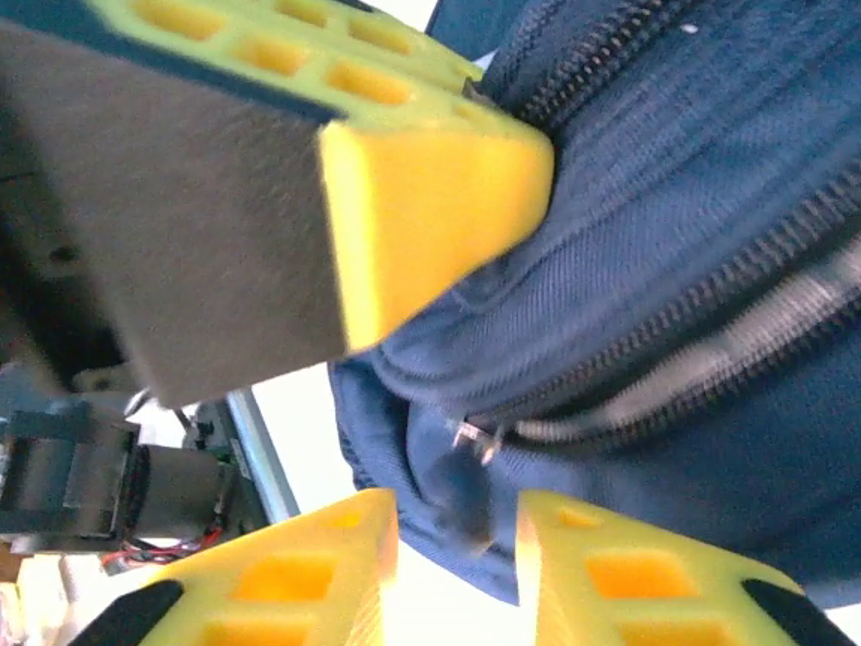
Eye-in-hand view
Q1. Distance, please: fingertips to the navy fabric @ column 750, row 107. (Unit: cm)
A1. 7.4 centimetres

